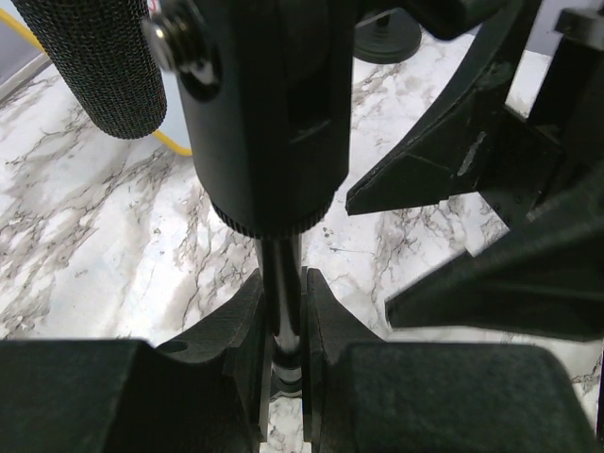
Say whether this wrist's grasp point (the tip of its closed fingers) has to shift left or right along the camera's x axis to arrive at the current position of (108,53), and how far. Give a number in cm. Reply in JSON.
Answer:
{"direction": "left", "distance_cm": 6.4}

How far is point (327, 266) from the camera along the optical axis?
0.352m

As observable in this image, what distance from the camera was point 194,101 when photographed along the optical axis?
6.4 cm

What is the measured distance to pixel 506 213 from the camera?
190 mm

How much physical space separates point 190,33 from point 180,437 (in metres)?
0.057

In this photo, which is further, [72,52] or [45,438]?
[72,52]

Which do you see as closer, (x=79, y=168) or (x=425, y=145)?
(x=425, y=145)

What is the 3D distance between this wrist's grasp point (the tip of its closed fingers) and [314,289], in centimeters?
3.5

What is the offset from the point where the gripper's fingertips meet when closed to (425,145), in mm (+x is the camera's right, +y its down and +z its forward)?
(66, -61, 32)

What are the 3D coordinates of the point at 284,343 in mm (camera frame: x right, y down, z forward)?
(-7, 38, 127)

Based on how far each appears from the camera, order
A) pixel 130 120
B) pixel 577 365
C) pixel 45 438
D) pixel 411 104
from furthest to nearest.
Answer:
1. pixel 411 104
2. pixel 577 365
3. pixel 130 120
4. pixel 45 438

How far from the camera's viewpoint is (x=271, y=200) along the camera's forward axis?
0.242ft

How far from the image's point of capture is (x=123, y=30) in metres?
0.127

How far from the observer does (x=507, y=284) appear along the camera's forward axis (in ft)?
0.416

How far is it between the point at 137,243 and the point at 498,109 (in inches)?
12.86

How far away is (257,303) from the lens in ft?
0.339

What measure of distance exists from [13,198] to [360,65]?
43.9 cm

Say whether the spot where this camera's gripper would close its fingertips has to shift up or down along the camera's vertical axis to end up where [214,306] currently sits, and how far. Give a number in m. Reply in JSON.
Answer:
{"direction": "down", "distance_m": 0.049}

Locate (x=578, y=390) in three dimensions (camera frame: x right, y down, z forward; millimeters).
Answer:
(224, 130, 299)

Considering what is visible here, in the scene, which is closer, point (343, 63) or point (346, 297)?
point (343, 63)

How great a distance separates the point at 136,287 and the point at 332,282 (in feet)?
0.598

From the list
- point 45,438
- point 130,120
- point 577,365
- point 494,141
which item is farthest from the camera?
point 577,365

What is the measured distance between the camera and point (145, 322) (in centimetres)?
32.6

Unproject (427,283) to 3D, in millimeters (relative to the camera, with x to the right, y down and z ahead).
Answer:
(45, 19, 136)

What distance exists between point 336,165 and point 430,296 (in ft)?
0.253

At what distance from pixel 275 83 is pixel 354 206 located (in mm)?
142

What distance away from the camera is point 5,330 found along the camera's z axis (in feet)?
1.055
